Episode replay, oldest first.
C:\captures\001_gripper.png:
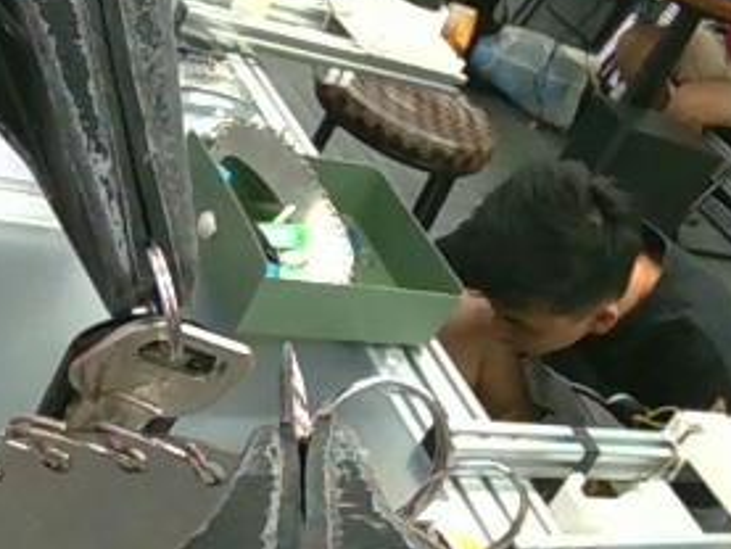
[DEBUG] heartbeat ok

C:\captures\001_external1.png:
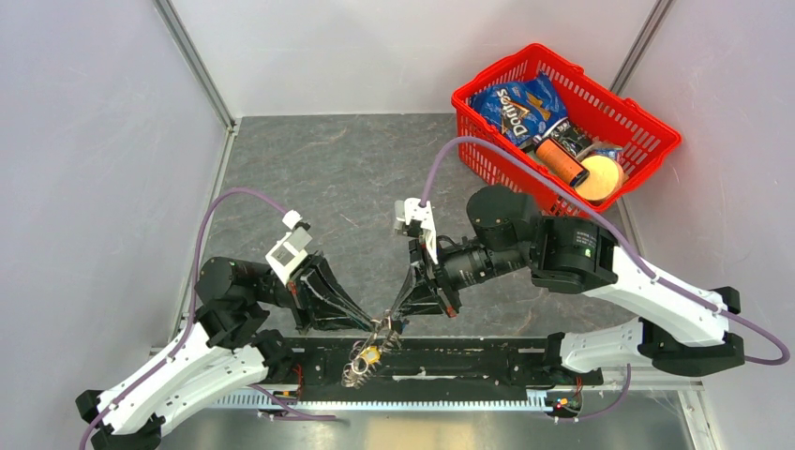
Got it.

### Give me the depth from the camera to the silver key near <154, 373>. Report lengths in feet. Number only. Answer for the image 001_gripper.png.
0.5

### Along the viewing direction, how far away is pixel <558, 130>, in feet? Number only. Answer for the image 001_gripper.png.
14.0

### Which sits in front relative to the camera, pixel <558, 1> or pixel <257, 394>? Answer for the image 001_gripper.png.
pixel <257, 394>

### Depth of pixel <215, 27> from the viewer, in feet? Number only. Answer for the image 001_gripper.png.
4.3

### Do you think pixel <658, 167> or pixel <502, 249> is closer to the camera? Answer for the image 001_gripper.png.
pixel <502, 249>

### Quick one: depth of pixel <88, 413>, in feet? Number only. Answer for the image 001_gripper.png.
0.5

